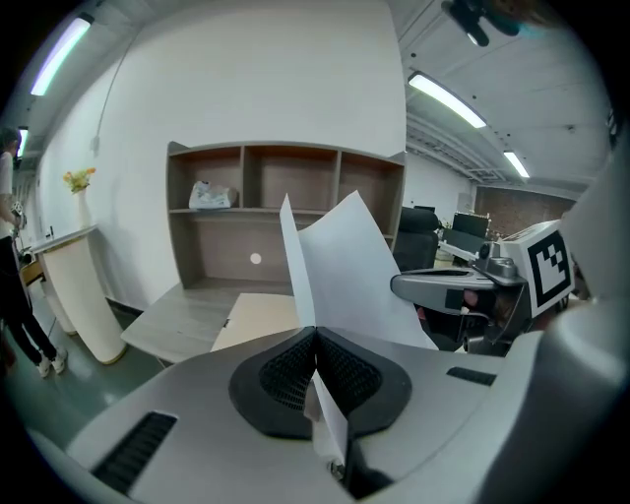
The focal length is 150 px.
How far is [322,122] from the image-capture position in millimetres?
491

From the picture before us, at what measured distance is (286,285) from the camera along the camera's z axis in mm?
663

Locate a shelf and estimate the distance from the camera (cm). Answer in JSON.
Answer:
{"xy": [266, 211], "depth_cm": 46.3}

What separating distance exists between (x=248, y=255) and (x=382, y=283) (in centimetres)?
60.9

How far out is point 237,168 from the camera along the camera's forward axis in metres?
0.513

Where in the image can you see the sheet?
(346, 266)

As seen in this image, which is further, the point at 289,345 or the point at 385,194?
the point at 385,194

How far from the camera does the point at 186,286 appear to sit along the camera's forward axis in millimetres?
533

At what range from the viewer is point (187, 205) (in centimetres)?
49.0

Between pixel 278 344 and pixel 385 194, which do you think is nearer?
pixel 278 344

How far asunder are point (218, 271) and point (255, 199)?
392 millimetres

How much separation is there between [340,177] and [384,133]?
1.003 ft

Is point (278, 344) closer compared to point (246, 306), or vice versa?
point (278, 344)

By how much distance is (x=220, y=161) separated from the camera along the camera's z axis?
0.493 metres

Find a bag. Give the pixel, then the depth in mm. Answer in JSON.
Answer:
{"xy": [211, 195], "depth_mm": 422}

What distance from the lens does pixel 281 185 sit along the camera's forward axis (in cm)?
56.4

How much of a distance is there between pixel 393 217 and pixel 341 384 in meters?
0.594

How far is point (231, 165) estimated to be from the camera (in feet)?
1.660

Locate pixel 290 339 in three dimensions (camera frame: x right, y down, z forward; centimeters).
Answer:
(-1.5, 5.6, 8.7)

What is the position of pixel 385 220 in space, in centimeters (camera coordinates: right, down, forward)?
(30.6, -13.9, 59.4)
